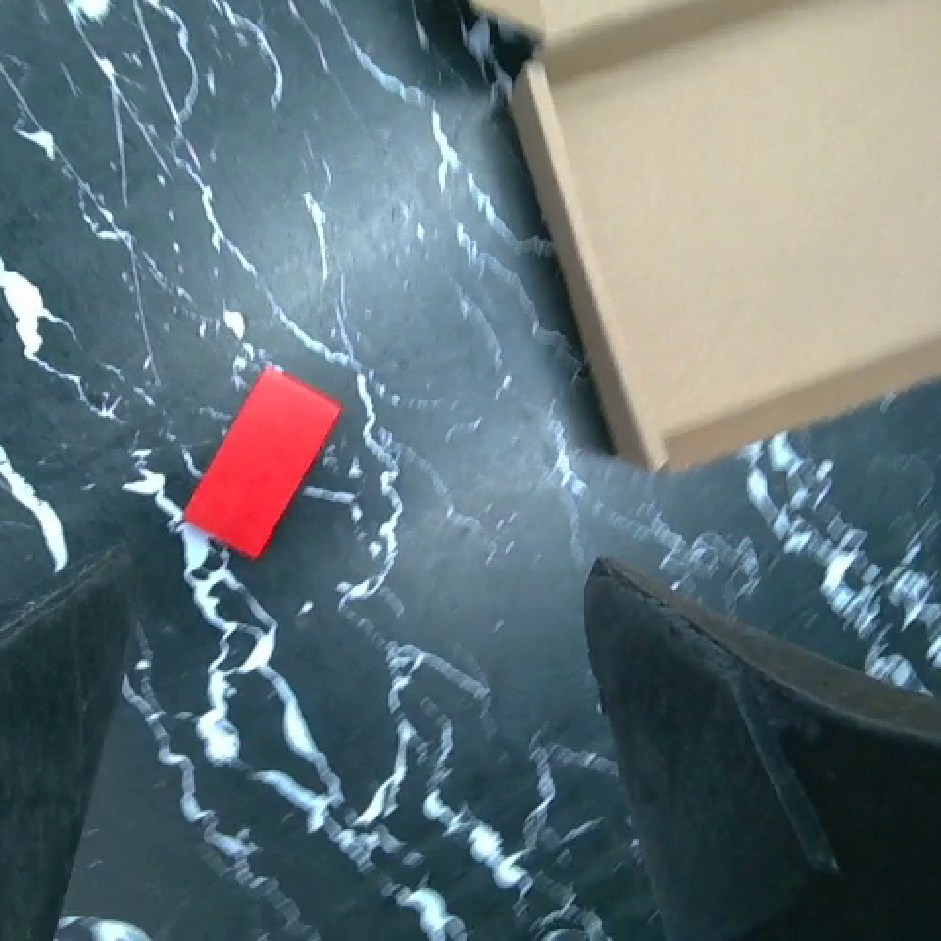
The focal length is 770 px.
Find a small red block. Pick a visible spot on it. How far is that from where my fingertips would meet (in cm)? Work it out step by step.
Where the fingertips would meet: pixel (356, 573), depth: about 14.9 cm
Small red block: pixel (261, 461), depth: about 25.1 cm
Ahead = object depth - fingertip depth = 25.1 - 14.9 = 10.2 cm
Right of the fingertips: about -3.2 cm
Down from the fingertips: about -2.3 cm
Distance = sqrt(ahead^2 + right^2 + down^2) = sqrt(10.2^2 + (-3.2)^2 + (-2.3)^2) = 10.9 cm
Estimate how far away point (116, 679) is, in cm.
14.0
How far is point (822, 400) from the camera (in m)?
0.261
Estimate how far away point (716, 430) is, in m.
0.267
